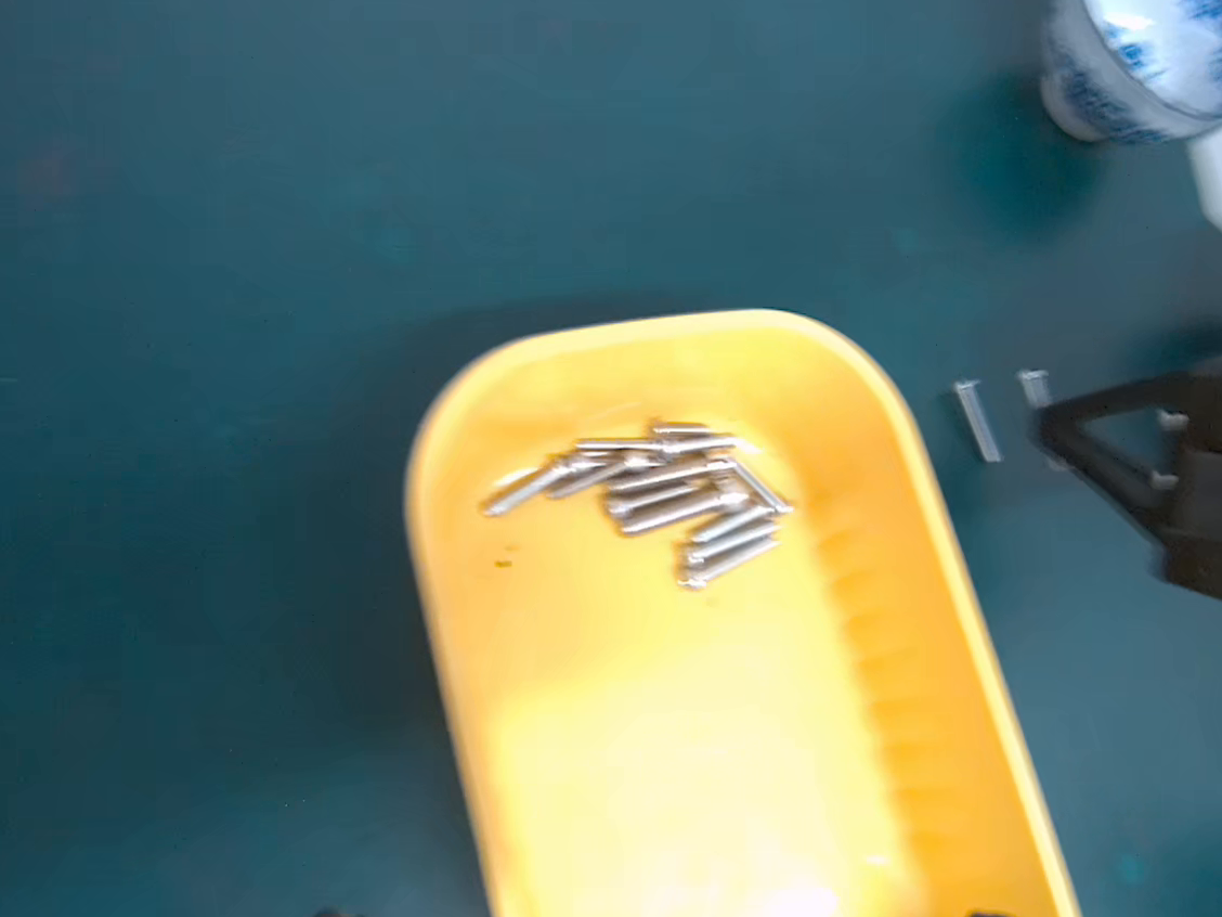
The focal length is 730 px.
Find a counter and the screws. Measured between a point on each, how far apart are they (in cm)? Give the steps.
Counter: at (29, 592), depth ≈ 20.7 cm
Screws: at (637, 490), depth ≈ 26.9 cm
Gap in the image plane ≈ 17.4 cm
Depth gap = 26.9 − 20.7 = 6.2 cm
Distance = √(gap in the image plane² + depth gap²) = √(17.4² + 6.2²) = 18.5 cm
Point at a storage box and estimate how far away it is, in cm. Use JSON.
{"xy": [932, 614], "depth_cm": 24.5}
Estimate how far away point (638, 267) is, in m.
0.293
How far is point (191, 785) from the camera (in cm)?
20.9
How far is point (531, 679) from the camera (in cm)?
24.4
